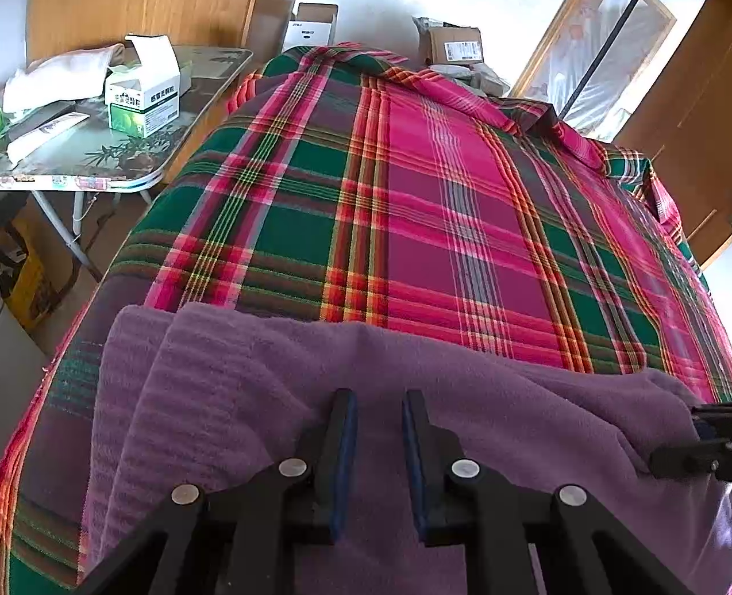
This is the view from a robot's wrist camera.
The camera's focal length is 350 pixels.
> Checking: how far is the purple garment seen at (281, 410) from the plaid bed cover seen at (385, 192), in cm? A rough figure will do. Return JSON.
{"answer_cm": 16}
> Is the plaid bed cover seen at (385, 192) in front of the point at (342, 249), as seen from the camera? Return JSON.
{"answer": false}
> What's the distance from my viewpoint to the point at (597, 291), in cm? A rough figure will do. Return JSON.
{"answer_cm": 25}
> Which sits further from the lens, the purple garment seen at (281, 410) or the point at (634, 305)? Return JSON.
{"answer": "point at (634, 305)"}
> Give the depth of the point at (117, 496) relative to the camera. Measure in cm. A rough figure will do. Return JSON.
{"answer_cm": 7}
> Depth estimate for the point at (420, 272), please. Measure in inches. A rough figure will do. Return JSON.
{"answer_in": 7}
